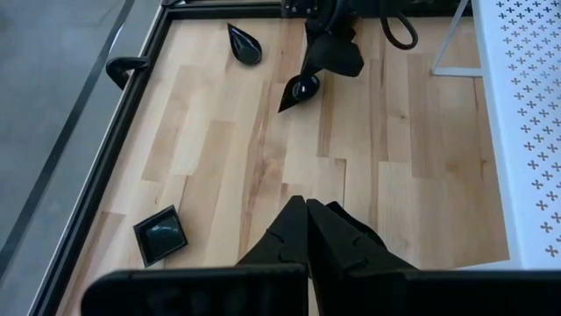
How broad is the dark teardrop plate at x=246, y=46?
4.4 centimetres.
